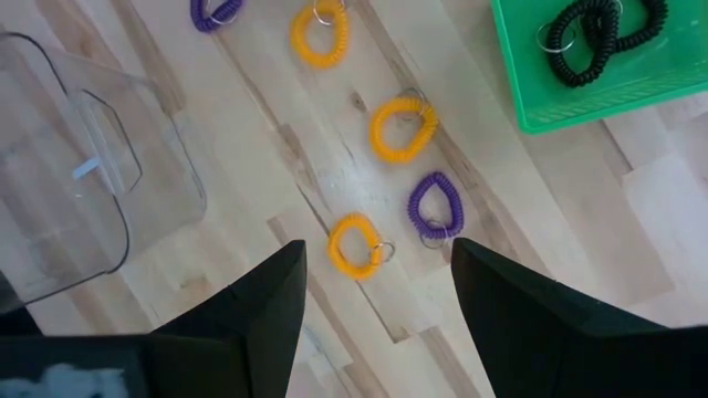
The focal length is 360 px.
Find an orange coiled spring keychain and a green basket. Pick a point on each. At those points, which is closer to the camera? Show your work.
Orange coiled spring keychain: at (303, 18), depth: about 29.2 cm
Green basket: at (655, 73), depth: about 24.8 cm
Comparison: 24.8 < 29.2
Answer: green basket
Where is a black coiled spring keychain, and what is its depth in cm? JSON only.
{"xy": [599, 17], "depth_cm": 24.0}
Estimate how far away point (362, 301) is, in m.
0.326
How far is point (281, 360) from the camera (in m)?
0.079
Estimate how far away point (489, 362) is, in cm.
8.5
